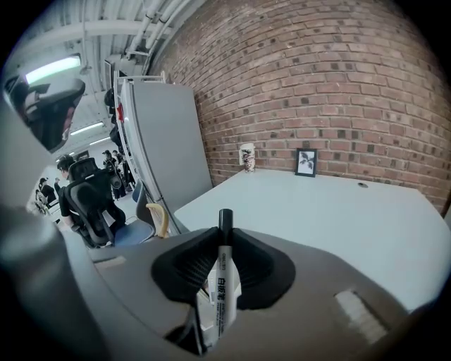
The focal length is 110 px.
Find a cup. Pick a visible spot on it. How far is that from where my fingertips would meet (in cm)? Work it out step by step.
Where the fingertips would meet: at (219, 227), depth: about 10.7 cm
Cup: at (246, 149), depth: about 60.1 cm
Forward = object depth - fingertip depth = 60.1 - 10.7 = 49.4 cm
Right of the fingertips: about 13.1 cm
Down from the fingertips: about -21.5 cm
Distance = sqrt(forward^2 + right^2 + down^2) = sqrt(49.4^2 + 13.1^2 + (-21.5)^2) = 55.4 cm
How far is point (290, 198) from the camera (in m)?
0.37
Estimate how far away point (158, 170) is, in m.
0.64
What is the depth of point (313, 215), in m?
0.27
